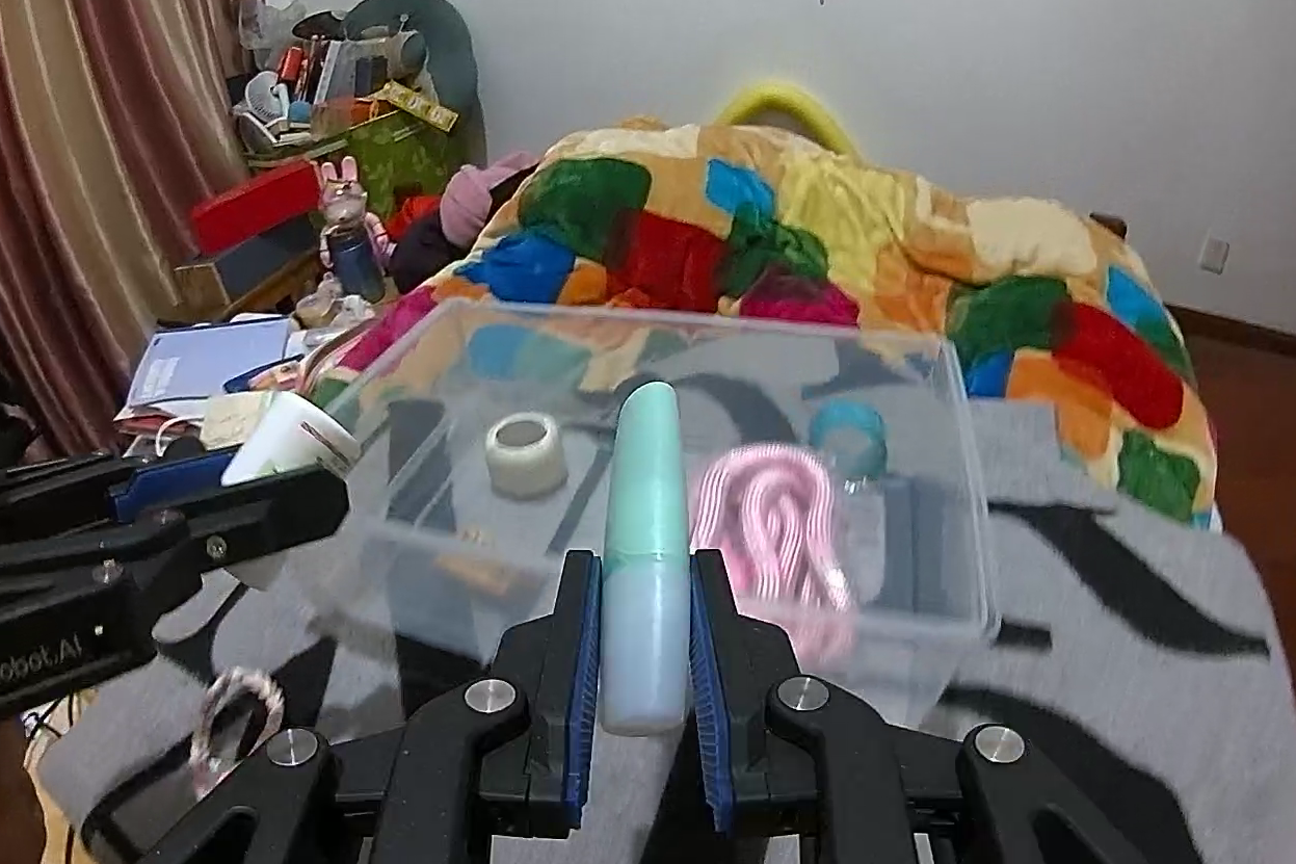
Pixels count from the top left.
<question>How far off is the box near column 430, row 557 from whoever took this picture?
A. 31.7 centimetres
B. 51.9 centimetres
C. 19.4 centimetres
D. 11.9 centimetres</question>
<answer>C</answer>
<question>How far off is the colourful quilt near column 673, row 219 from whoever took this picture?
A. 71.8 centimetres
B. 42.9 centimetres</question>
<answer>A</answer>
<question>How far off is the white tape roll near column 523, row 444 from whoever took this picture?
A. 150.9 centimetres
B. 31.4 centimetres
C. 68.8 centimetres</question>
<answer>B</answer>
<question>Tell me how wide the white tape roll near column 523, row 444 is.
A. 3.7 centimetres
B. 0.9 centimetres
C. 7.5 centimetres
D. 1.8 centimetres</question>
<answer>A</answer>
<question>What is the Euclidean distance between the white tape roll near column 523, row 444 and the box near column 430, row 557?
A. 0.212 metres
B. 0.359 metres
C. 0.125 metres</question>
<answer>C</answer>
